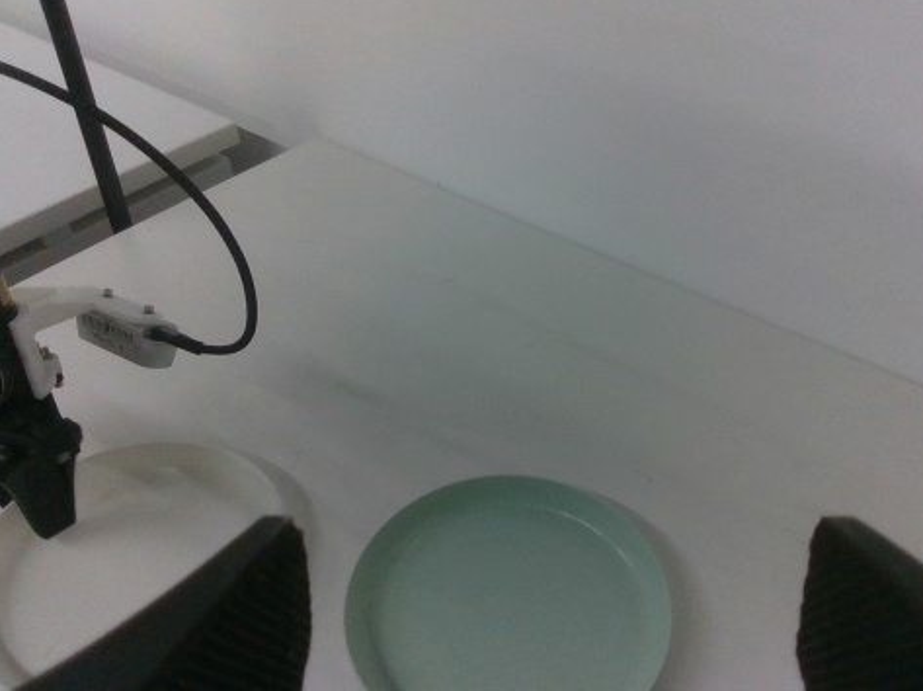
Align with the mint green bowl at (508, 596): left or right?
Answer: Left
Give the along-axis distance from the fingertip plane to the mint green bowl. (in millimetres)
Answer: 339 millimetres
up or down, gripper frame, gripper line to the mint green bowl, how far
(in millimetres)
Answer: Down: 255 millimetres
